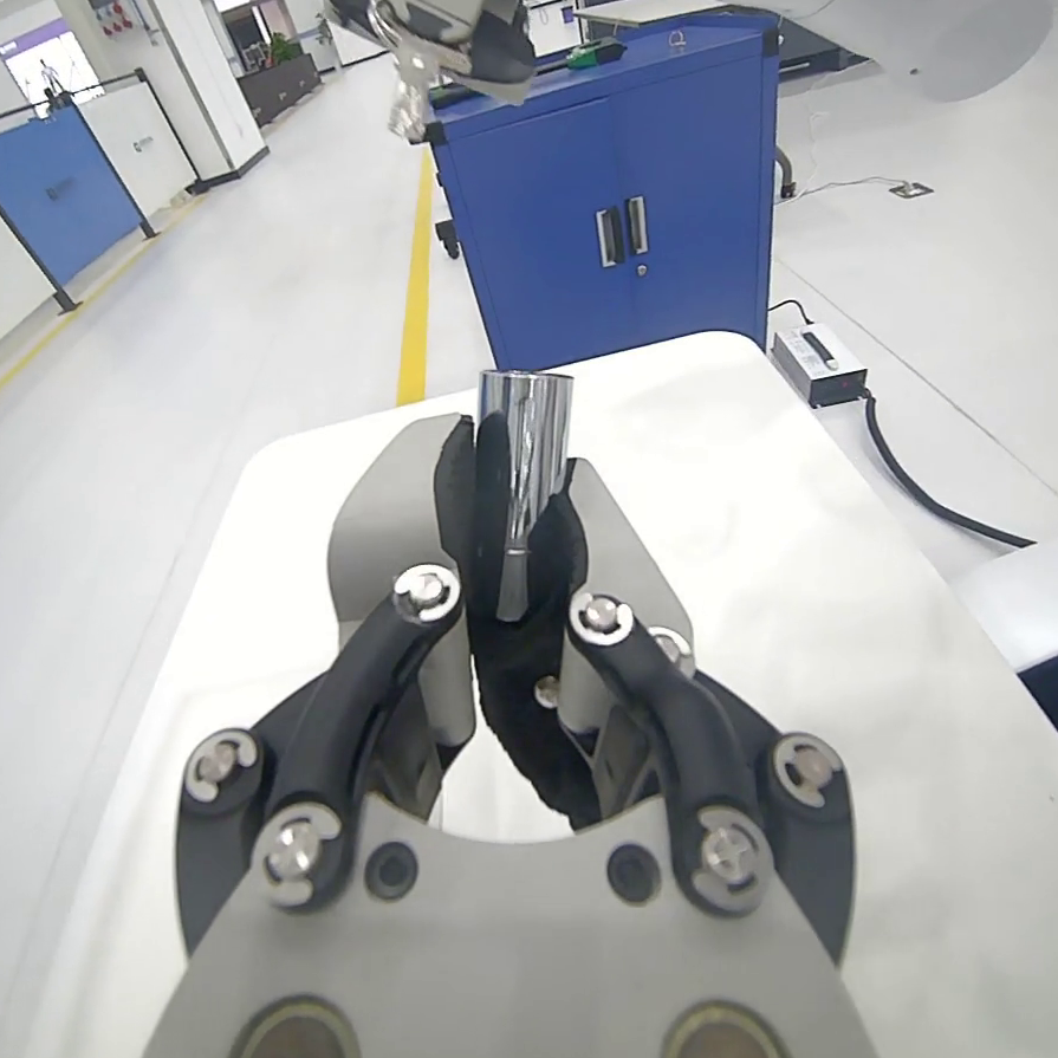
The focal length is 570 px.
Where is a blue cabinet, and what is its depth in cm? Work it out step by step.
Position in the image: (624, 192)
Opposite edges: (450, 209), (772, 172)
Span in pixels = sqrt((772 - 450)^2 + (209 - 172)^2) = 324 px
Physical span: about 61.9 cm
Depth = focal length * physical span / span in pixels = 570 * 61.9 / 324 = 108.9 cm
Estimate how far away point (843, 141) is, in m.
2.71
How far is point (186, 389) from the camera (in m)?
2.26
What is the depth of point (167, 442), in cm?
198.4
